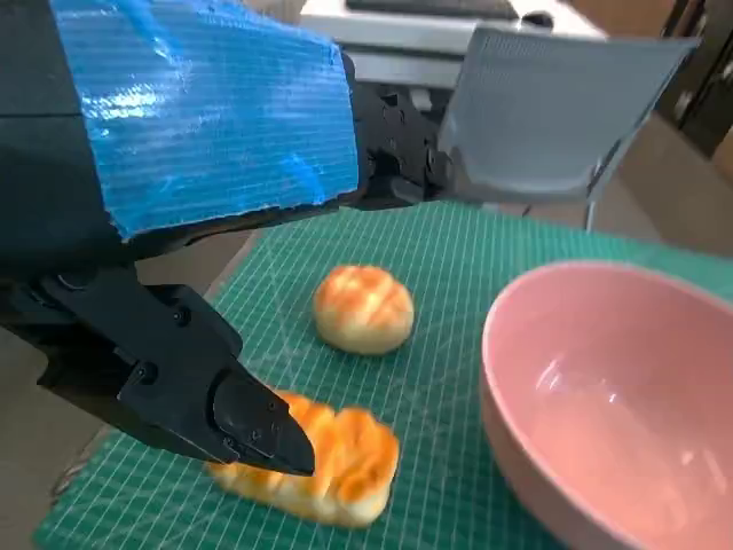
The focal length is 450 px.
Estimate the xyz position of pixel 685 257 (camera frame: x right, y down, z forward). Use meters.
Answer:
(0.351, -0.023, 0.488)

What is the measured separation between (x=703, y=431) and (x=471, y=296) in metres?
0.19

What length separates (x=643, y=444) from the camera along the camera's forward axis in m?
0.29

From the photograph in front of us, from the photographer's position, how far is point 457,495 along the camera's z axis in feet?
0.89

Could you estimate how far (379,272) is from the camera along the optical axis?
1.162ft

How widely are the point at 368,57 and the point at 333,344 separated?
887mm

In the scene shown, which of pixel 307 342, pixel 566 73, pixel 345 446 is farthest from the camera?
pixel 566 73

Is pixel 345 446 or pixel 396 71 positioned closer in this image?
pixel 345 446

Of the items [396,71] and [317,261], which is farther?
[396,71]

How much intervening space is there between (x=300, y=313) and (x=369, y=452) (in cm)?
15.8

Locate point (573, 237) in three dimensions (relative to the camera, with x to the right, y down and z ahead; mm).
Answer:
(231, -45, 497)

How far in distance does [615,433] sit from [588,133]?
809 mm

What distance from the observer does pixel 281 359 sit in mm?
338

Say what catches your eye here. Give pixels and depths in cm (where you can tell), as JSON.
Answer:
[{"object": "round bun", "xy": [363, 307], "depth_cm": 32.5}, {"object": "grey mesh chair", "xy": [550, 115]}, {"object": "pink bowl", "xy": [613, 395], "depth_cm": 32.0}, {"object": "longer striped loaf", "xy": [322, 464]}]

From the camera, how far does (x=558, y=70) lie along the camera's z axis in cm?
80.9

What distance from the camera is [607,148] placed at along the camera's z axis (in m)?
0.98

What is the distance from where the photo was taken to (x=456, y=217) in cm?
50.7

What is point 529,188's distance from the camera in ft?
3.38
